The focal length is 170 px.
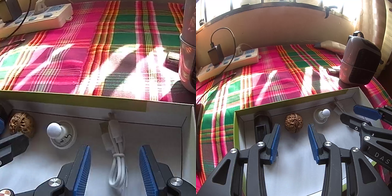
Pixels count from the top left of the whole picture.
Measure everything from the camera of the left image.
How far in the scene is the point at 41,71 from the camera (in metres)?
0.229

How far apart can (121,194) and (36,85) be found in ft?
0.541

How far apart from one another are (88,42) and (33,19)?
0.153 meters

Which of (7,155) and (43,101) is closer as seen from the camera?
(7,155)

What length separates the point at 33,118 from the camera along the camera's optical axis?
0.581ft

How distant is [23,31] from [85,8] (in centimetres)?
14.9

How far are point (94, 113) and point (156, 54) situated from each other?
12.8cm

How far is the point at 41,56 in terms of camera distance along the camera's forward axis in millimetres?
254

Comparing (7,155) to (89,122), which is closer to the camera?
(7,155)

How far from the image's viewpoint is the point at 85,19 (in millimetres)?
319

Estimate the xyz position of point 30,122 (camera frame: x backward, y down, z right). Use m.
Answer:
(-0.155, 0.023, -0.065)

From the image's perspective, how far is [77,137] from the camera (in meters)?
0.155

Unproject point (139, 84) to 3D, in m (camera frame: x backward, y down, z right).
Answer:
(-0.185, -0.015, 0.046)

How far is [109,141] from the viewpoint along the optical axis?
0.142m

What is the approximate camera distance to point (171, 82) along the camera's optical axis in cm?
17.9

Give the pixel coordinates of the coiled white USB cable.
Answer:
(117, 156)

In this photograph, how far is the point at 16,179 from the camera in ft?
0.451

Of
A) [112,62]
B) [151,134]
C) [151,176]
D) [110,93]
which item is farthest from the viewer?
[112,62]
